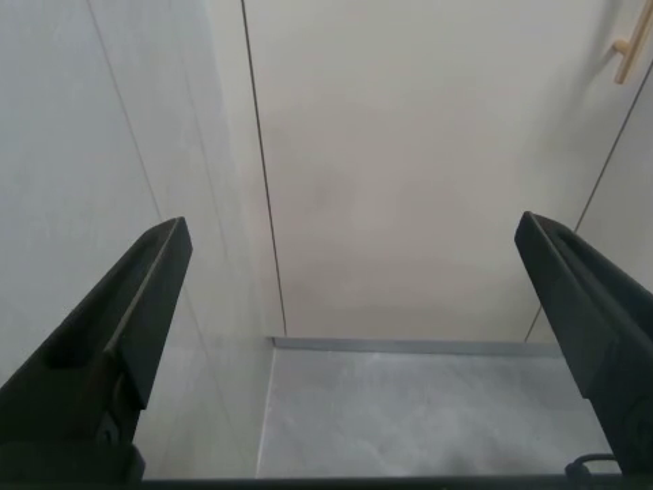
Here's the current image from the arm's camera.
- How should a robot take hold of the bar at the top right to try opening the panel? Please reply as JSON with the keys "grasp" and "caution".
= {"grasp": "close the jaws around the middle of the bar", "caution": "pull gently and avoid scraping the panel"}
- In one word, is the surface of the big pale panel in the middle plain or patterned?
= Plain
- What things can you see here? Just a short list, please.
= Pale door panels, a handle, a wall, the floor, dark gripper jaws
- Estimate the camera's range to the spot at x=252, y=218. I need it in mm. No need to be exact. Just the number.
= 578
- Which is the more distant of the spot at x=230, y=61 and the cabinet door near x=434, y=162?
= cabinet door near x=434, y=162
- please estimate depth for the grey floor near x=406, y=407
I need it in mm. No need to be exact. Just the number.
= 759
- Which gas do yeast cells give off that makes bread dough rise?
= Carbon dioxide
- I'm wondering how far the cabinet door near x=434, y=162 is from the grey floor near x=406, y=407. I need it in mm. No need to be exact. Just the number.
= 447
